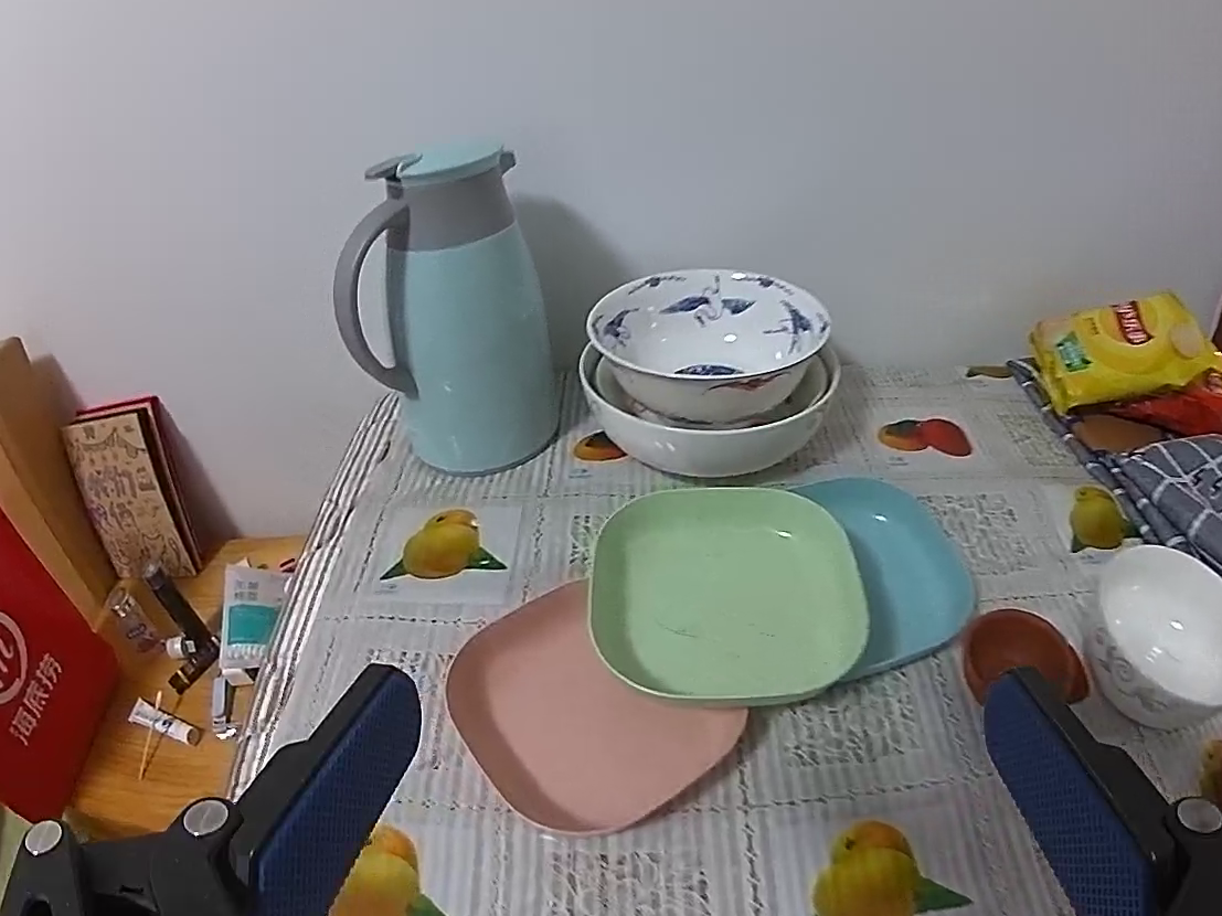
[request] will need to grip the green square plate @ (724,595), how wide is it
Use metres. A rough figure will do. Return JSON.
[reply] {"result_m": 0.15}
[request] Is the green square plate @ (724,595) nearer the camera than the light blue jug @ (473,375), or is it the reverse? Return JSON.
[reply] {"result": "green square plate"}
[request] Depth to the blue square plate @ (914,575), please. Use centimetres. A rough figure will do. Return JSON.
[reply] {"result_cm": 42}
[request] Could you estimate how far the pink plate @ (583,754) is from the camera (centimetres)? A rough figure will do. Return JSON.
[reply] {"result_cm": 33}
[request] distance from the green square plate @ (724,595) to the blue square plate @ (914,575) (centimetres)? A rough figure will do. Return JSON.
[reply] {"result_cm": 13}
